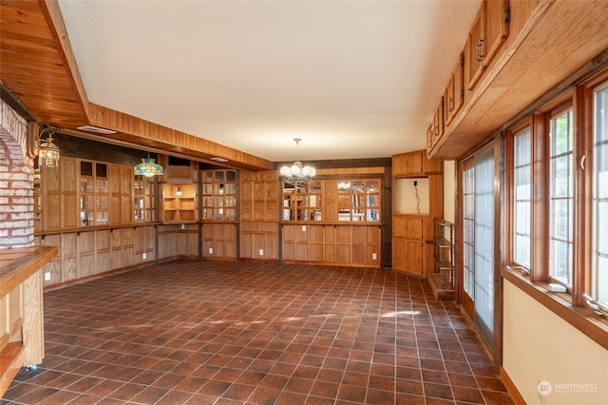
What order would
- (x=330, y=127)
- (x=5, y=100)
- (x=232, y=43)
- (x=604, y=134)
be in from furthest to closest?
(x=330, y=127), (x=5, y=100), (x=232, y=43), (x=604, y=134)

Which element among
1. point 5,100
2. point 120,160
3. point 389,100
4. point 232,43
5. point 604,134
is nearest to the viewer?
point 604,134

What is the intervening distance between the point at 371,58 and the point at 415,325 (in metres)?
2.88

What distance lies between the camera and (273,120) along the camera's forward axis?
383 centimetres

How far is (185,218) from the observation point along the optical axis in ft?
27.7

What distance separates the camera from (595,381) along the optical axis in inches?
54.2

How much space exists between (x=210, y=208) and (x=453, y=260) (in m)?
5.74

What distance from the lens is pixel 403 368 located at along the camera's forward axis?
2.74 metres

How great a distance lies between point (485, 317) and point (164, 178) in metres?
6.90

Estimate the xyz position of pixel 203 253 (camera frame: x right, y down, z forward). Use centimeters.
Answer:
(-250, 127, 823)

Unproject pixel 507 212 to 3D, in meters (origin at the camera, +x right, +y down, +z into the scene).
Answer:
(1.60, 0.08, 2.58)

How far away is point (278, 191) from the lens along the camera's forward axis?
7719 mm

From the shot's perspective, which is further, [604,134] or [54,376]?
[54,376]

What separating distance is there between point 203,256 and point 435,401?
6.85 meters

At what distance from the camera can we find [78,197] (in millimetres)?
5656

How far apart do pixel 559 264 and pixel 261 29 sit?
2203 millimetres

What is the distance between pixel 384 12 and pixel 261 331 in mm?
3129

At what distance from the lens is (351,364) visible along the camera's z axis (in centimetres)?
281

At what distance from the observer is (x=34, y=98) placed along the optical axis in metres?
2.43

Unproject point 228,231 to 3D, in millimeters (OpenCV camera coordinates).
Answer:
(-1847, 709, 8055)

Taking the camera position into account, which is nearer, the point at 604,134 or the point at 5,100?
the point at 604,134

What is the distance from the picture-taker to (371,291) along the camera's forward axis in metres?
5.12

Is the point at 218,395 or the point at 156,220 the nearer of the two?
the point at 218,395
